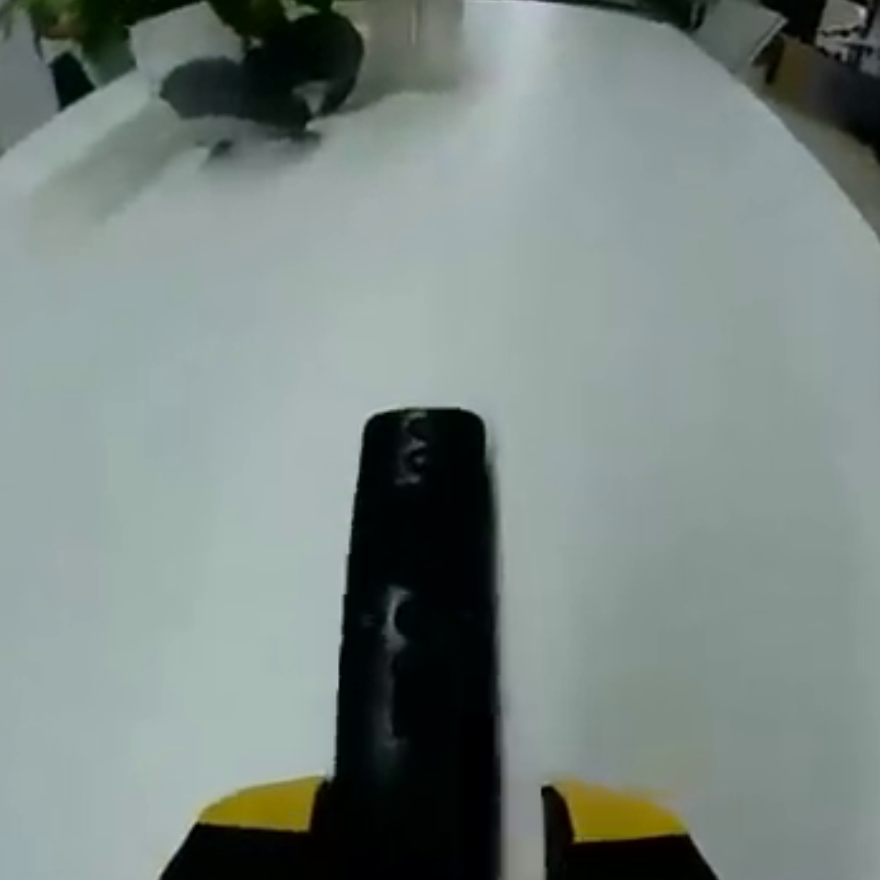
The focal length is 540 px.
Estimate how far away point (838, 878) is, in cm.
10.7
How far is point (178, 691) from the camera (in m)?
0.143
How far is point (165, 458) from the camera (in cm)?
18.2
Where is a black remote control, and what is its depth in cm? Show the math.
Location: (415, 701)
Opposite edges: (340, 685), (494, 685)
Apparent size = 494 - 340 = 154 px
Physical size ~ 3.6 cm
Depth = focal length * physical size / apparent size = 540 * 3.6 / 154 = 12.6 cm
